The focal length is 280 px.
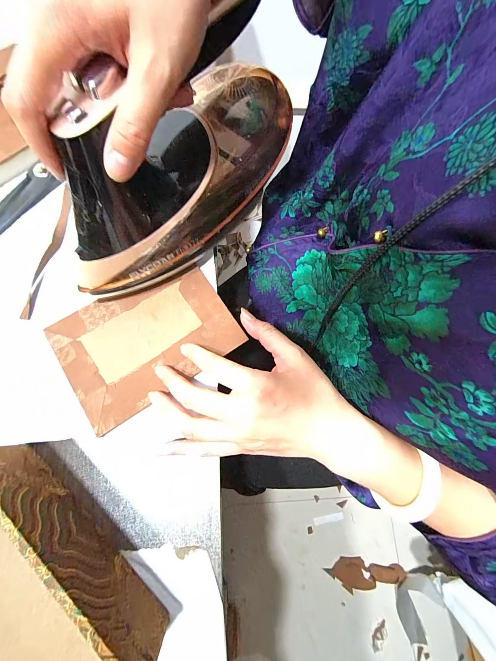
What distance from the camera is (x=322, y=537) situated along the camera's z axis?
2.888 ft

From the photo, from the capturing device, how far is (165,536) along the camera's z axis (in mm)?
224

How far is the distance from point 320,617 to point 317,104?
1.184 m

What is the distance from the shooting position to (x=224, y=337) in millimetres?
265

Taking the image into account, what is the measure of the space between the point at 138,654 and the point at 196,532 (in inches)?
2.83

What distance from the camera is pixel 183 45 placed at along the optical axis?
13.7 cm

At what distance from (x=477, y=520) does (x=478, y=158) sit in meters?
0.287

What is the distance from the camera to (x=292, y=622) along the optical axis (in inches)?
31.37

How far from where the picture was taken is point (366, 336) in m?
0.252

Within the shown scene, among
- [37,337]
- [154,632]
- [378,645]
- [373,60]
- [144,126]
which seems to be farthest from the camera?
[378,645]

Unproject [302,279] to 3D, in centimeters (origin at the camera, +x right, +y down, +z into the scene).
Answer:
(6.4, -5.9, 32.5)

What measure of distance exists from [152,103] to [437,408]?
257 millimetres

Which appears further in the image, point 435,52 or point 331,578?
point 331,578

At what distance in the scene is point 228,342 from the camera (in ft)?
0.867

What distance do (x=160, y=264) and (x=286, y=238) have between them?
144 mm

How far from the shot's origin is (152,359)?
256 mm

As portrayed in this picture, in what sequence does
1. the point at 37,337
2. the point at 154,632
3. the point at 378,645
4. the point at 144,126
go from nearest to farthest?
the point at 144,126 < the point at 154,632 < the point at 37,337 < the point at 378,645

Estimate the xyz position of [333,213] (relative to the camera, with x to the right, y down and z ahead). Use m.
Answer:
(0.083, -0.114, 0.271)

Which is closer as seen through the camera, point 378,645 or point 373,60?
point 373,60

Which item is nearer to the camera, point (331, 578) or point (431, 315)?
point (431, 315)

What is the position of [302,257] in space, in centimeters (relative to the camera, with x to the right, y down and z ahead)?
(6.2, -8.3, 31.3)

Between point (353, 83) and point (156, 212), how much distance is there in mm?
192

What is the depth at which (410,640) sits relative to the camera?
807mm
